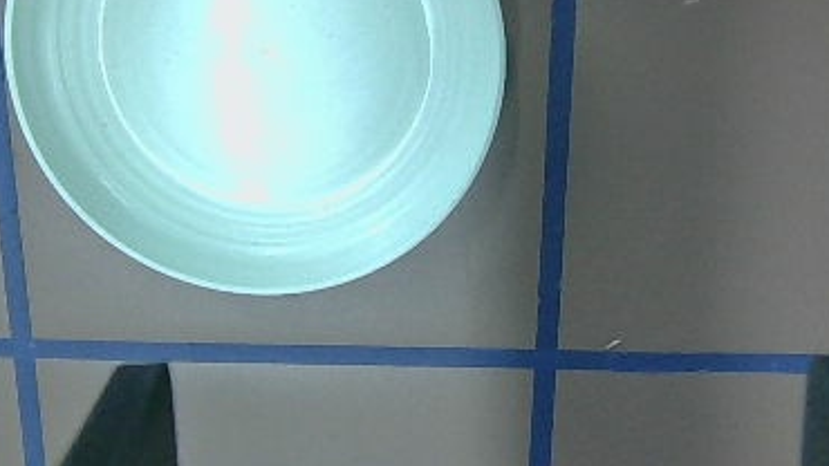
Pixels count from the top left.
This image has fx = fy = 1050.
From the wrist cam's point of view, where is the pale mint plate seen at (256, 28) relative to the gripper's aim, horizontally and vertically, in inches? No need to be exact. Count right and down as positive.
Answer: [-3, -1]
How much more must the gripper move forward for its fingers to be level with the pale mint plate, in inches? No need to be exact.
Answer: 11
